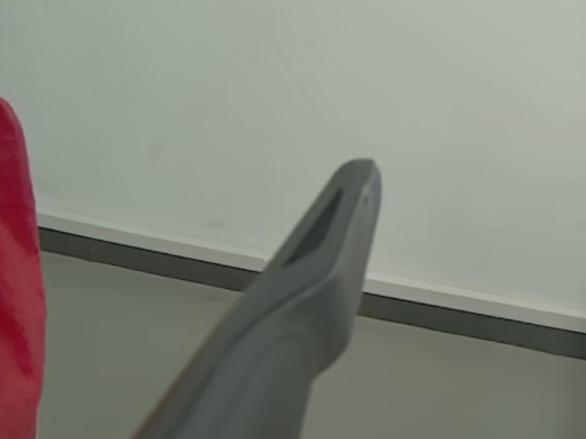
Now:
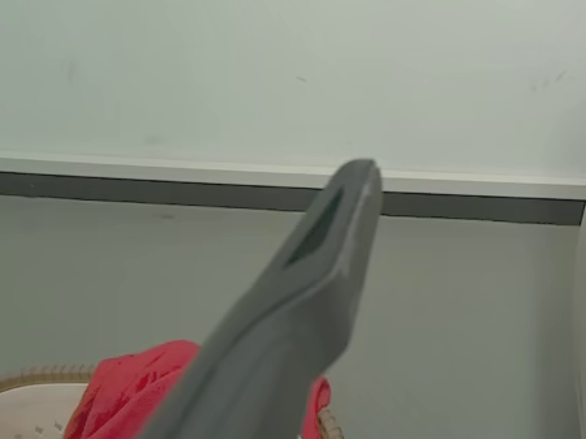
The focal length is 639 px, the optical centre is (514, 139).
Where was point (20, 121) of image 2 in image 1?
[102, 191]
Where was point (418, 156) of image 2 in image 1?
[466, 275]
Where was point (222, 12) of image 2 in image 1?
[309, 118]
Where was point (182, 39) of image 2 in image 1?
[268, 138]
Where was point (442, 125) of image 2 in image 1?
[493, 248]
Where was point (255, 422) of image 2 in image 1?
on the gripper
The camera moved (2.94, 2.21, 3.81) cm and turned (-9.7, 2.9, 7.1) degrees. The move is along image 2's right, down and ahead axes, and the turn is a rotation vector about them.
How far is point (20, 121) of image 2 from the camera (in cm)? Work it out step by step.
Match in image 1: (102, 191)
Lens distortion: too large to triangulate
Depth by eye ≈ 79.3 cm
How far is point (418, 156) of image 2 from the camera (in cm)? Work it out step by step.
Match in image 1: (466, 275)
Lens distortion: small
Corrected for the turn = (466, 275) rotated by (9.7, -2.9, -7.1) degrees = (445, 172)
Disparity in x = 445 - 418 = 27 px
Pixels from centre = 445 - 514 = -69 px
Depth = (focal length · move right - pixels from centre · move ahead) / disparity = (639 · 2.94 - (-69) · 3.81) / 27 = (1878.66 - (-262.89)) / 27 = 2141.55 / 27 = 79.3 cm
